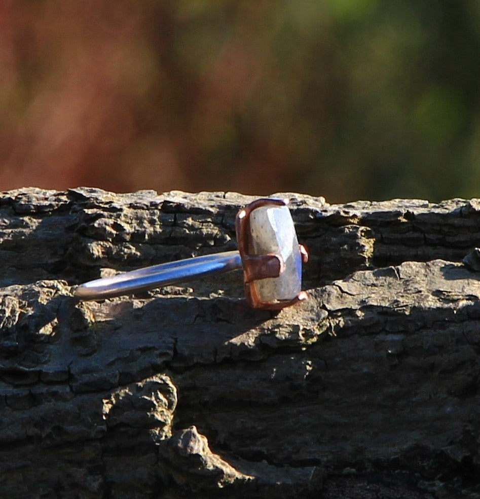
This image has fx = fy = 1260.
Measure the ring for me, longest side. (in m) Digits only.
0.026
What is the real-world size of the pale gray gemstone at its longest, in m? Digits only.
0.011
